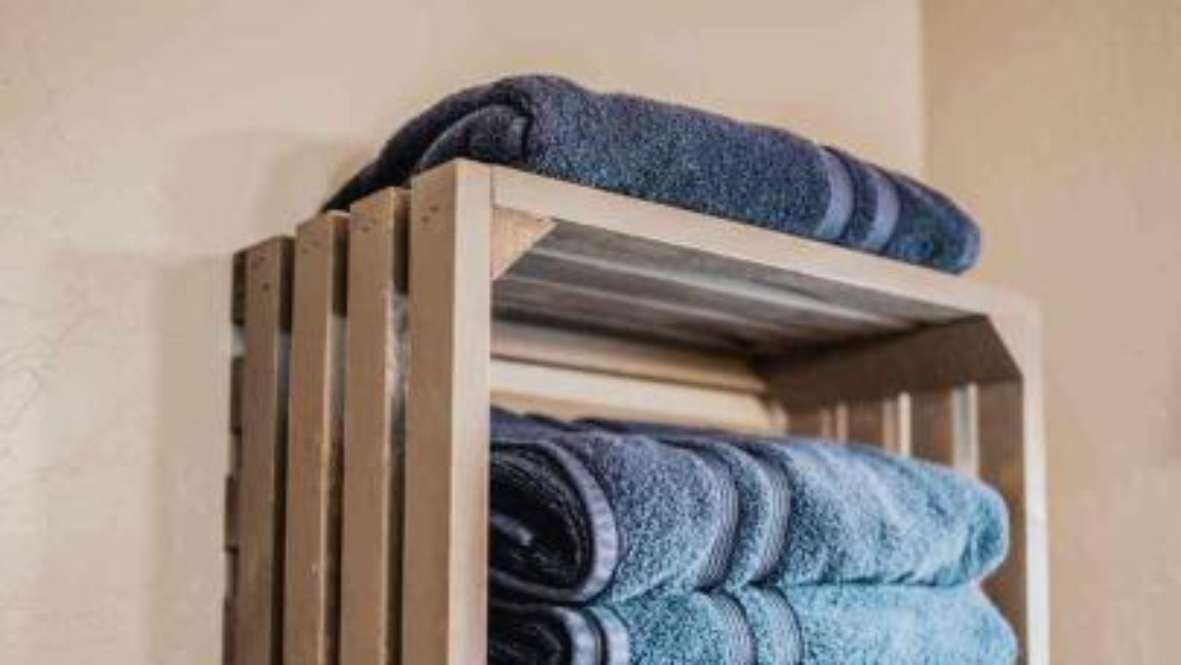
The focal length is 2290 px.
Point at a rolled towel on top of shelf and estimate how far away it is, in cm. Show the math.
Pixel: (677, 164)
Edge pixels: (415, 118), (975, 228)
Apparent span = √((975 - 415)² + (228 - 118)²) = 571 px
Real span ≈ 31.3 cm
Distance = focal length × real span / apparent span = 2290 × 31.3 / 571 = 125.5 cm
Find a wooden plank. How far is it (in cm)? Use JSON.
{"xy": [447, 497], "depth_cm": 113.5}
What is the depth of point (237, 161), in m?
1.32
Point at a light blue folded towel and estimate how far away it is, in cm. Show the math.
Pixel: (747, 643)
Edge pixels: (491, 648), (1010, 631)
Apparent span = √((1010 - 491)² + (648 - 631)²) = 519 px
Real span ≈ 28.2 cm
Distance = focal length × real span / apparent span = 2290 × 28.2 / 519 = 124.4 cm
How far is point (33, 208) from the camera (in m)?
1.24
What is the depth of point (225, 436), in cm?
130.4
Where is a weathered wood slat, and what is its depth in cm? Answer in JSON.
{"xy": [374, 506], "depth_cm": 117.8}
